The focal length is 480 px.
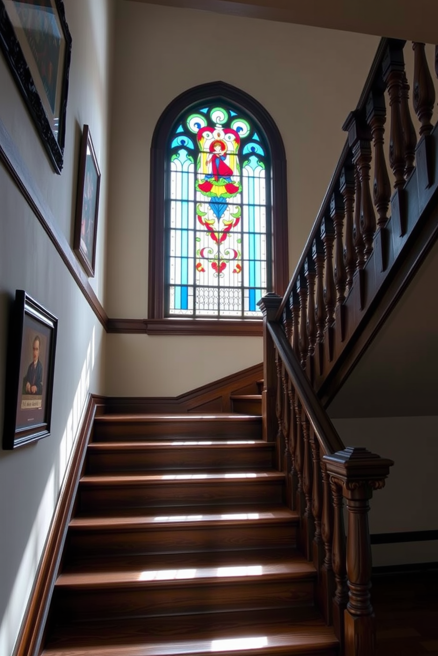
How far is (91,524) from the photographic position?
7.66 feet

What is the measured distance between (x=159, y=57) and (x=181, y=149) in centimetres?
94

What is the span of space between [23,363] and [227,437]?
1.94 m

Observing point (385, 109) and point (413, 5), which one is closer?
point (413, 5)

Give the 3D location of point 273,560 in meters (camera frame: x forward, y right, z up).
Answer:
(2.32, 0.26, -1.13)

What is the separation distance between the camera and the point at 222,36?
199 inches

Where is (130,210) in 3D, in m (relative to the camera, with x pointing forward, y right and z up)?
(4.65, -0.85, 1.14)

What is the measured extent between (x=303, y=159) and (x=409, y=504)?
138 inches

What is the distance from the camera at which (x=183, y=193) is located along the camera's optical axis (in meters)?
4.93

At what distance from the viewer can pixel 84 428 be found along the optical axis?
2924 millimetres

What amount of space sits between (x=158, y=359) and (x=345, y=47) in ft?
13.1

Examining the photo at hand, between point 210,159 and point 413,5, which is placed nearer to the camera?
point 413,5

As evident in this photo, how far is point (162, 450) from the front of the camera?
2938 millimetres

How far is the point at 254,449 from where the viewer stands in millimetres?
3020

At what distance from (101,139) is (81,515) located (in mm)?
2894

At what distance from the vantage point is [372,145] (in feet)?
16.6

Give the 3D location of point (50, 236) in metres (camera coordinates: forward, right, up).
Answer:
(2.00, -0.70, 0.38)

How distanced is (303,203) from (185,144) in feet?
4.51

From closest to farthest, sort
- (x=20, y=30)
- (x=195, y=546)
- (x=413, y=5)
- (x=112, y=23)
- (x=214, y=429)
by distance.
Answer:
(x=413, y=5)
(x=20, y=30)
(x=195, y=546)
(x=214, y=429)
(x=112, y=23)

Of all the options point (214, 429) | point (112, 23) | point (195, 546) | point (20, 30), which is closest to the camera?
point (20, 30)

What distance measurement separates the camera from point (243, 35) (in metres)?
5.10

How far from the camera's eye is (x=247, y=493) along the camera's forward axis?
2.73 metres
